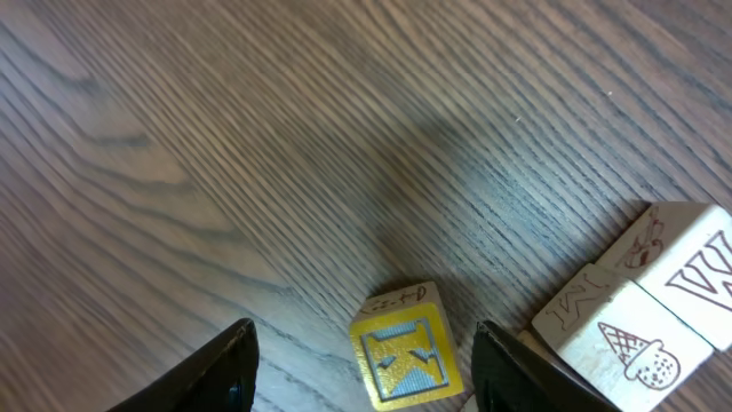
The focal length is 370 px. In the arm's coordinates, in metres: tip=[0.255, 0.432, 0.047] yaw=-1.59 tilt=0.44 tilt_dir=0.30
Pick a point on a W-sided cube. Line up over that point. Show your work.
W-sided cube: at (403, 342)
Where the gripper would land: (373, 312)
Offset right in the image: about 0.009 m
Offset up in the image: about -0.009 m
Image right, in the arm's axes = (cos(yaw), sin(yaw)) = (cos(-1.59), sin(-1.59)) = (-0.019, -1.000)
Image up, in the arm's axes = (-sin(yaw), cos(yaw)) = (1.000, -0.019)
Move = offset right * image right + offset up * image up = 0.009 * (-0.019, -1.000) + (-0.009) * (1.000, -0.019) = (-0.009, -0.009) m
New position = tip + move = (0.255, 0.432) + (-0.009, -0.009) = (0.246, 0.423) m
Length of the move = sqrt((-0.009)^2 + (-0.009)^2) = 0.013 m
Lined up to begin with (within 0.02 m)? 0.013 < 0.02, so yes
